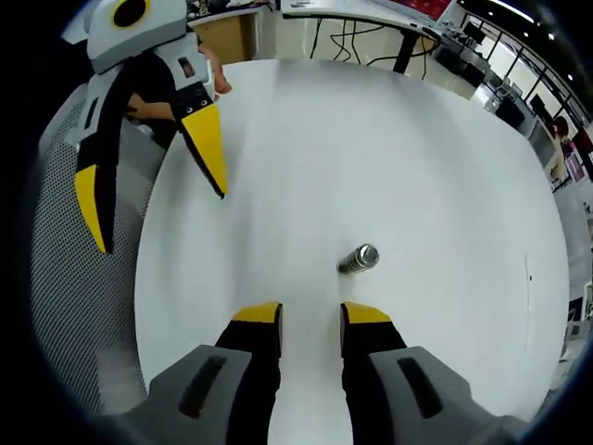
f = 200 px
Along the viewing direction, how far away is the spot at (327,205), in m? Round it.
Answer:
0.18 m
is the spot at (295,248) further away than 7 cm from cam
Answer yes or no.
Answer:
Yes
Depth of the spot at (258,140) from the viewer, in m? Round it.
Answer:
0.21 m
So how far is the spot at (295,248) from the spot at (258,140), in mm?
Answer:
134 mm
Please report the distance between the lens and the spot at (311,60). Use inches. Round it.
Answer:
12 in
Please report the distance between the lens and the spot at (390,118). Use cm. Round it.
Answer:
25 cm
